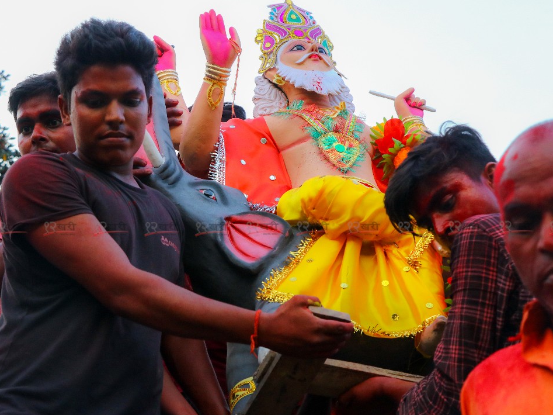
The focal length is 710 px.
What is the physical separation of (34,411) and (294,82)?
2.52m

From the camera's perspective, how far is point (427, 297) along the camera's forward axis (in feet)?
7.66

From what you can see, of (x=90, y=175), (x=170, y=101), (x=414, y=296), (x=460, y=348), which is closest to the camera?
(x=460, y=348)

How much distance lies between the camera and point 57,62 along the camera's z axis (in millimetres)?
1910

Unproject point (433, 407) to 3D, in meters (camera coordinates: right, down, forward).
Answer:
(0.32, 0.41, 1.45)

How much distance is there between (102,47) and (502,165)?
3.56 ft

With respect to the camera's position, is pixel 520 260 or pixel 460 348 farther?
pixel 460 348

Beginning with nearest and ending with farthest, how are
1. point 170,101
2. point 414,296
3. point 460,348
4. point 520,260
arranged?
point 520,260 < point 460,348 < point 414,296 < point 170,101

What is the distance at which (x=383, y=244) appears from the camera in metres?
2.50

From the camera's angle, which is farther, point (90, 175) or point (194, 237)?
point (194, 237)

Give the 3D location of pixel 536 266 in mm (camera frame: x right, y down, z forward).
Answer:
(420, 96, 1139)

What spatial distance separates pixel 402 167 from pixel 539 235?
978 mm

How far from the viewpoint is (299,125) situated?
3.49 meters

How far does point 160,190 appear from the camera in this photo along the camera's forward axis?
251cm

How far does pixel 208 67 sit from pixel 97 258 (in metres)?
1.79

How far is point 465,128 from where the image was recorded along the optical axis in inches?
87.0

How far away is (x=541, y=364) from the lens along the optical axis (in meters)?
1.15

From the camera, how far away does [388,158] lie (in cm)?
317

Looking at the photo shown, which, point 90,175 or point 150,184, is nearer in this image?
point 90,175

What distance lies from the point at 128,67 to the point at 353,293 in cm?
100

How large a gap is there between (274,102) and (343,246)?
5.14ft

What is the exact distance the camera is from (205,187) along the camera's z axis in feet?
8.55

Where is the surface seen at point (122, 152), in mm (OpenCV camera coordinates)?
(-393, -141, 1831)
